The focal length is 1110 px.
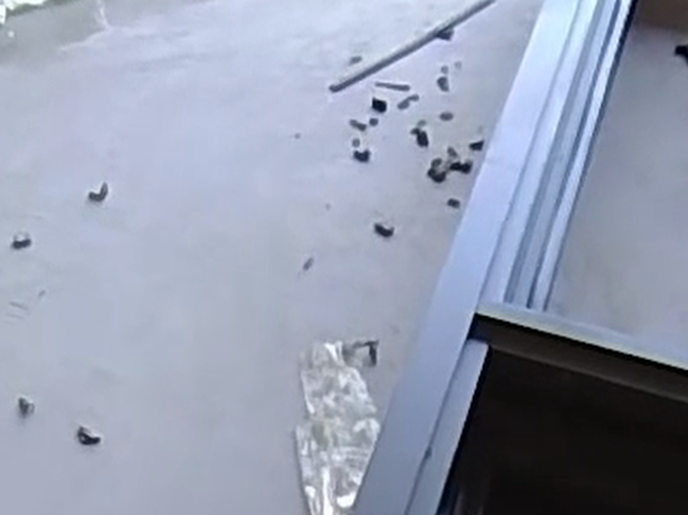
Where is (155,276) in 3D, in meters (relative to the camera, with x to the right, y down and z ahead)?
(-0.168, 0.017, 0.988)

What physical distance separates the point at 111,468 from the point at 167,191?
338 mm

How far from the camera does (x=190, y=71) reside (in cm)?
125.2

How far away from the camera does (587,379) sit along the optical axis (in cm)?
63.7

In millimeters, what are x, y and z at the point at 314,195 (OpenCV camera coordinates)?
(-31, -61, 1106)

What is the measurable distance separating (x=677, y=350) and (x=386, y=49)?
52.0 centimetres

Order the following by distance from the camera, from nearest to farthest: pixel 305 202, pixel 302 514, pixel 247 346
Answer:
pixel 302 514 → pixel 247 346 → pixel 305 202

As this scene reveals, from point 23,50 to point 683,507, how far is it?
915 millimetres

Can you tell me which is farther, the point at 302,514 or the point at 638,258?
the point at 638,258

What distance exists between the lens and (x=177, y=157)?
3.670 ft

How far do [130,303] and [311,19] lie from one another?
534 mm

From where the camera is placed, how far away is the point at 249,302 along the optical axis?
3.210 ft

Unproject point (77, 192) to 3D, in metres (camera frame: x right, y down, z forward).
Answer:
(-0.265, -0.065, 1.086)

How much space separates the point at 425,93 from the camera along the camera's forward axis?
1253mm

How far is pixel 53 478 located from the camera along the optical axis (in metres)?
0.812

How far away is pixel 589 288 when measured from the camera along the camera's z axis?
38.54 inches

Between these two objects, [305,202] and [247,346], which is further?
[305,202]

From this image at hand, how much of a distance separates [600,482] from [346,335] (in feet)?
1.044

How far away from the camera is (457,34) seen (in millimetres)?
1355

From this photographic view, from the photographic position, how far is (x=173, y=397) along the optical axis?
896 millimetres

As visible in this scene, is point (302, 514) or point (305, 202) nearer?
point (302, 514)

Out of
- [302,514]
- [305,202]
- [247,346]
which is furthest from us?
[305,202]

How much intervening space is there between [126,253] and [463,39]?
533 mm
